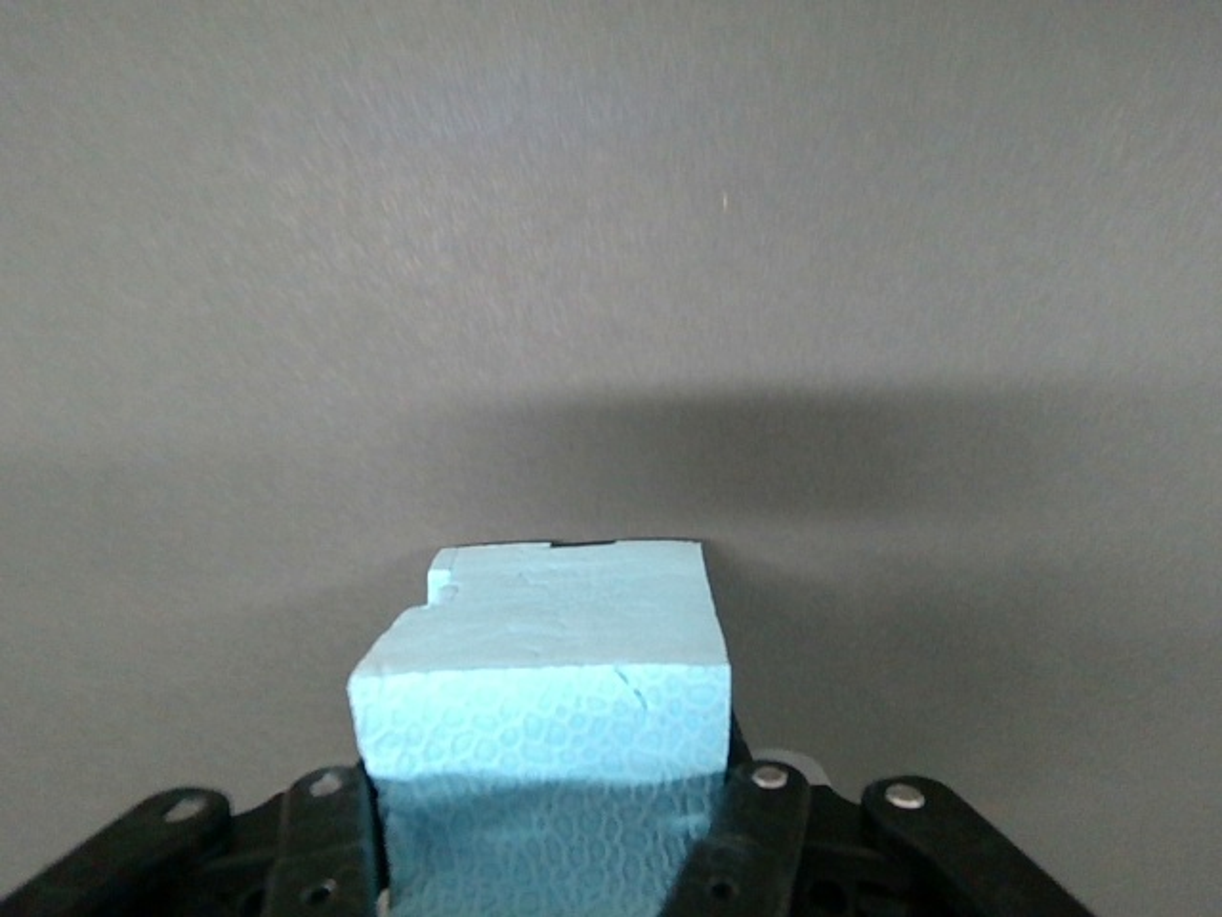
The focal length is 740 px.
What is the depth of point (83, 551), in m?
0.171
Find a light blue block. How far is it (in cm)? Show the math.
Pixel: (541, 711)
Endpoints: (356, 728), (728, 728)
Size in the image = 728 − 356 = 372 px
Actual size ≈ 5.5 cm
Distance = focal length × actual size / size in the image = 740 × 5.5 / 372 = 10.9 cm
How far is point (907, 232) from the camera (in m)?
0.155
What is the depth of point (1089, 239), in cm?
15.5
